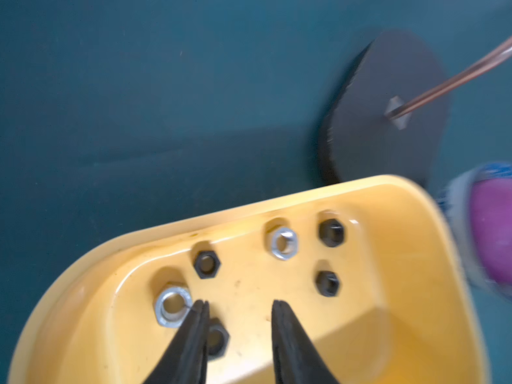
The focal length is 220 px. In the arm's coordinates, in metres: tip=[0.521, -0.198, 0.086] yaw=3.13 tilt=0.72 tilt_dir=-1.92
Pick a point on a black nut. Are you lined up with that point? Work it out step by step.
Black nut: pixel (206, 264)
Spot straight below the gripper: (214, 283)
Gap right in the image ≈ -0.007 m
Gap up in the image ≈ 0.013 m
Image right, in the arm's axes = (cos(yaw), sin(yaw)) = (cos(3.13), sin(3.13)) = (-1.000, 0.012)
Image up, in the arm's axes = (-sin(yaw), cos(yaw)) = (-0.012, -1.000)
Move = gap right × image right + gap up × image up = -0.007 × (-1.000, 0.012) + 0.013 × (-0.012, -1.000) = (0.007, -0.013) m
Goal = tip + move = (0.521, -0.198) + (0.007, -0.013) = (0.528, -0.211) m
Distance to move = √(0.007² + (-0.013)²) = 0.015 m
Lined up (within 0.02 m)? 0.015 < 0.02, so yes
